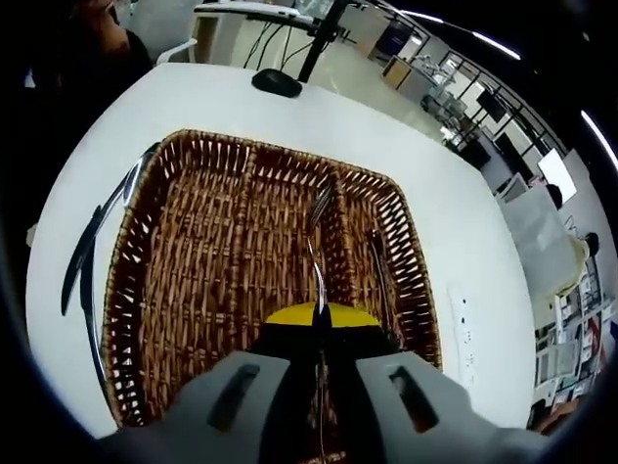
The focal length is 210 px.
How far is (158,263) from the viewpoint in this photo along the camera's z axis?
13.8 cm

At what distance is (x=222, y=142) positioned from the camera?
0.164m

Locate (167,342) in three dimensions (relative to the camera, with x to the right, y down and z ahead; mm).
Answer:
(-108, 86, 114)

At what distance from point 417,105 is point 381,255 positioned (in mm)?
5516

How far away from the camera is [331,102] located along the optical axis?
1.244ft

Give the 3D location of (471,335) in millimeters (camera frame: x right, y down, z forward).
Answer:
(253, 173, 222)

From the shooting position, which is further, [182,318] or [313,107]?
[313,107]

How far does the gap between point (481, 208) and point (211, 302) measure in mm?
677

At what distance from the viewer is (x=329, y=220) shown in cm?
19.8

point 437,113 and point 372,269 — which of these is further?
point 437,113

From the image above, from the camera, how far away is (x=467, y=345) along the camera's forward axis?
21.1 cm

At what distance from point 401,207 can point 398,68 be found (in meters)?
5.280

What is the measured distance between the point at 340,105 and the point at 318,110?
8.6 centimetres

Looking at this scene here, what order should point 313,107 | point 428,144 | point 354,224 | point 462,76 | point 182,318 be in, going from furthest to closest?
point 462,76 → point 428,144 → point 313,107 → point 354,224 → point 182,318

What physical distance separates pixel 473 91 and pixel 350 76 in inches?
141.86

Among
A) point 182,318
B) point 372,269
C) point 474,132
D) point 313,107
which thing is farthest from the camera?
point 474,132

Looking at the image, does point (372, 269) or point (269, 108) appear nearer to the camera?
point (372, 269)

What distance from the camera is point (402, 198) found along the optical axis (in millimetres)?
211

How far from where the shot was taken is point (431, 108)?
388.1cm

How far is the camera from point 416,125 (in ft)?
9.718

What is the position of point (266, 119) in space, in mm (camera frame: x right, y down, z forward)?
(-66, -166, 273)

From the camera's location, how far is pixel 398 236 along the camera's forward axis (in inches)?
8.36

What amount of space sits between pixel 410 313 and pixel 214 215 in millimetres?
210
